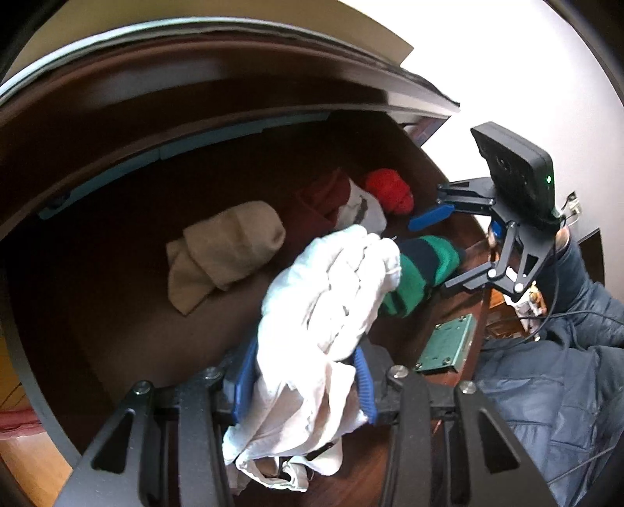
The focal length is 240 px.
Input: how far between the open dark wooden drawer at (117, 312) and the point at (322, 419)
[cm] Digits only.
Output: 14.6
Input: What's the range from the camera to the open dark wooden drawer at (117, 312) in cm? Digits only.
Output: 12.5
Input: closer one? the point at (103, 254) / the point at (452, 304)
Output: point at (103, 254)
